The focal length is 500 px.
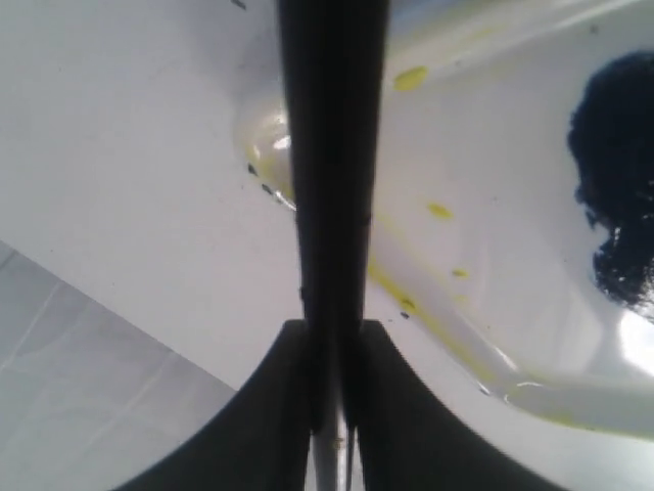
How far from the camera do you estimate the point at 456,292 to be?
17.9cm

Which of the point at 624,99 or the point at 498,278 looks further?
the point at 498,278

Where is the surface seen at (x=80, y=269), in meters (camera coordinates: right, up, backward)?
(-0.193, -0.037, -0.399)

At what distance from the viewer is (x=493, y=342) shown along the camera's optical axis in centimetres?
19.9

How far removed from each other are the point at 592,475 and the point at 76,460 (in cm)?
44.8

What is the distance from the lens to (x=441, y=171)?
0.129 meters

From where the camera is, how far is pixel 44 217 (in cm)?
31.4

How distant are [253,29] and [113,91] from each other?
0.070 m

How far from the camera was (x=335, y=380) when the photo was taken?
0.341ft

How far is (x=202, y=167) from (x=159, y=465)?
0.129m

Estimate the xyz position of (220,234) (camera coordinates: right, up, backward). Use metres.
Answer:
(-0.048, -0.006, -0.226)

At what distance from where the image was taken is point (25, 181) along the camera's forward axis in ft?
0.899

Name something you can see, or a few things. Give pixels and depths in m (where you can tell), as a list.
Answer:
- tray (481,339): 0.200 m
- brush (332,153)

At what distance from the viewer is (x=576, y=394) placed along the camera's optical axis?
8.16 inches

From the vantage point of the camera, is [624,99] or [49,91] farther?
[49,91]

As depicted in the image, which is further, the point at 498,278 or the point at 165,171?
the point at 165,171

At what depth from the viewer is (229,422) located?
7.6 cm

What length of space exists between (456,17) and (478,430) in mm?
282
